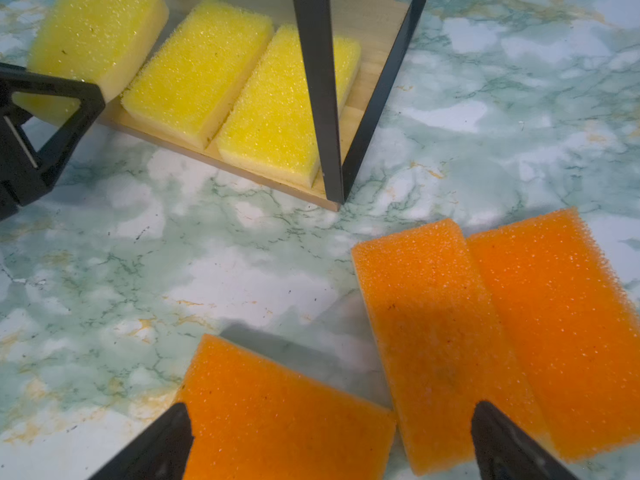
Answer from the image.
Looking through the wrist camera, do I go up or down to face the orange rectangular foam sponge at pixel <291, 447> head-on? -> down
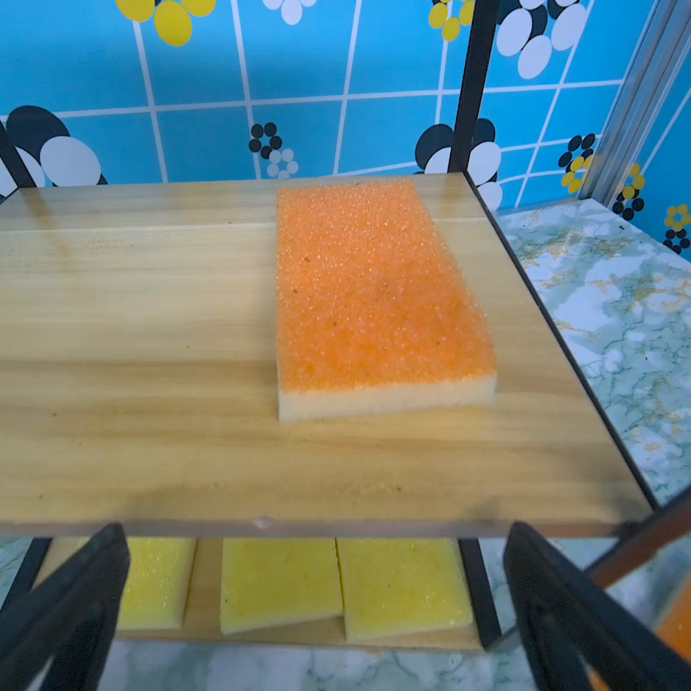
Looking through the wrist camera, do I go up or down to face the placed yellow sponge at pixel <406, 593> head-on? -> down
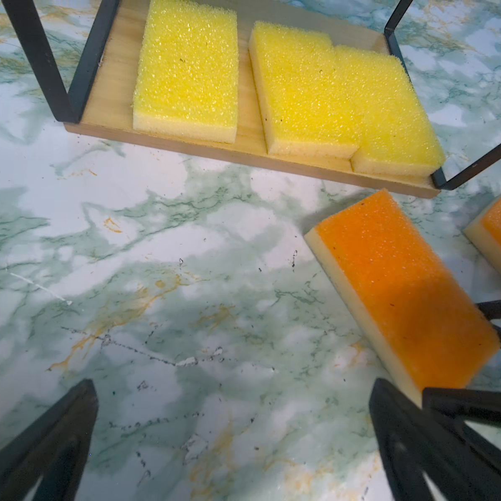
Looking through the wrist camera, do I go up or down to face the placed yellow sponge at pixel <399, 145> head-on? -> up
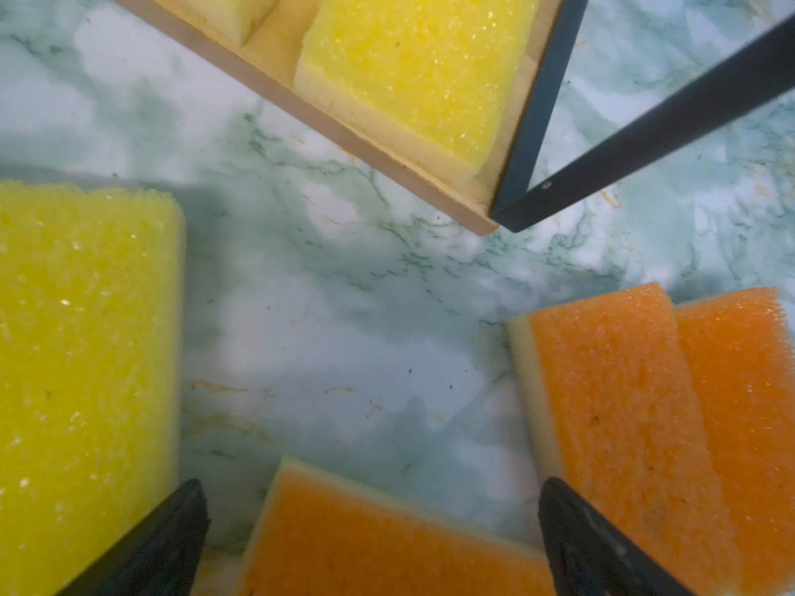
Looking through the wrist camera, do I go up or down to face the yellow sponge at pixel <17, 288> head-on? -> up
